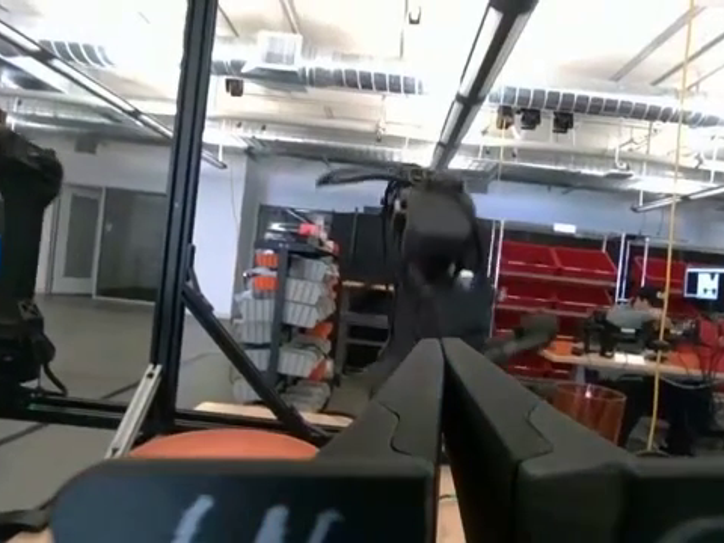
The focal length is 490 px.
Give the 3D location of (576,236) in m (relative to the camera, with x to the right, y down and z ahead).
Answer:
(2.136, -0.351, 4.693)

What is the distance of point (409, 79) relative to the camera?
391.1 cm

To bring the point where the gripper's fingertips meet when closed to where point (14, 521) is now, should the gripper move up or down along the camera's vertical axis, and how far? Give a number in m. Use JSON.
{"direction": "down", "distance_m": 0.225}

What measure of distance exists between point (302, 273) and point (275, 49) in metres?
1.986

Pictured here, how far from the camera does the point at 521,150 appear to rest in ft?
15.634

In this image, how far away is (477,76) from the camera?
279.8 centimetres

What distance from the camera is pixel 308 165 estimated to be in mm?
5029

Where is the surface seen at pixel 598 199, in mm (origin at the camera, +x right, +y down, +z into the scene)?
(2393, -725, 4772)

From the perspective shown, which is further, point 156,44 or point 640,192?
point 640,192

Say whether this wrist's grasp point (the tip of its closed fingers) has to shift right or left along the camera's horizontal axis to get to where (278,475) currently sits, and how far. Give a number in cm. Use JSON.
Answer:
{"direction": "left", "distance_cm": 2.3}

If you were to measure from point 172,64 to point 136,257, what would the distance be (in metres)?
1.871

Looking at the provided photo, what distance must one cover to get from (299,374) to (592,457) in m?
3.166

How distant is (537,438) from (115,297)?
534.6 cm

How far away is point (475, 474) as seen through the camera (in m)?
0.074

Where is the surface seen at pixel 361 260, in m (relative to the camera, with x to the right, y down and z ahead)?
(0.001, -0.099, 4.318)

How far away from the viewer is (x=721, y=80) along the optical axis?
3793 mm

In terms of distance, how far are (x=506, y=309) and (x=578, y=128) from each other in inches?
77.10

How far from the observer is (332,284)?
129.15 inches

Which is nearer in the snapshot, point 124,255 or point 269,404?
point 269,404

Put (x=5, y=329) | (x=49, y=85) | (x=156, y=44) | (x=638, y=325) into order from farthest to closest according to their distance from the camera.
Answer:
1. (x=49, y=85)
2. (x=156, y=44)
3. (x=638, y=325)
4. (x=5, y=329)

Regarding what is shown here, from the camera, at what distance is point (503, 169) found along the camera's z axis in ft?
16.029

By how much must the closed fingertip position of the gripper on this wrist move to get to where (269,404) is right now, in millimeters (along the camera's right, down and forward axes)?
(-159, 186, 647)

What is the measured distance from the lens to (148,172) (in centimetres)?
487.3

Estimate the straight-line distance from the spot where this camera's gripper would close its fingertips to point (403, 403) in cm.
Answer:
3.8

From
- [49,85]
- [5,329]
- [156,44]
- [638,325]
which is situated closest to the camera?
[5,329]

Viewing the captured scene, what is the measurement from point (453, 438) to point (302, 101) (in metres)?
4.964

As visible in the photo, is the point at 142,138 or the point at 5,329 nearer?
the point at 5,329
